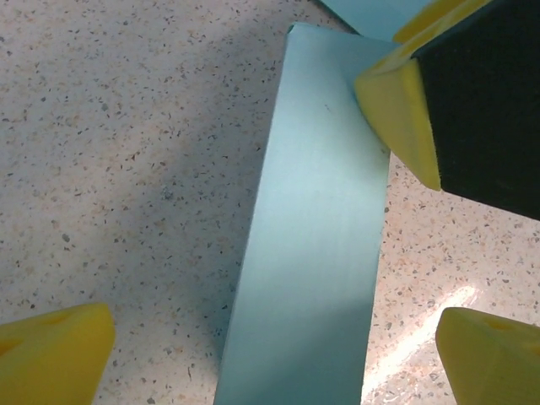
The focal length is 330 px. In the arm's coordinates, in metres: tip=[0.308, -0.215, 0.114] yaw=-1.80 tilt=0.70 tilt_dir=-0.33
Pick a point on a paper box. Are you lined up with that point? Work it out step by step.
Paper box: at (316, 236)
Spot straight below the gripper: (274, 322)
Gap right in the image ~ 0.013 m
Gap up in the image ~ 0.025 m
Image right, in the arm's axes = (cos(yaw), sin(yaw)) = (cos(-1.80), sin(-1.80)) = (-0.227, -0.974)
Image up, in the arm's axes = (-sin(yaw), cos(yaw)) = (0.974, -0.227)
Move = gap right * image right + gap up * image up = 0.013 * (-0.227, -0.974) + 0.025 * (0.974, -0.227) = (0.021, -0.018) m
Target = tip + move = (0.308, -0.215) + (0.021, -0.018) = (0.329, -0.233) m
Length of the move = sqrt(0.021**2 + (-0.018)**2) = 0.028 m
Lined up (within 0.02 m)? 0.028 >= 0.02, so no
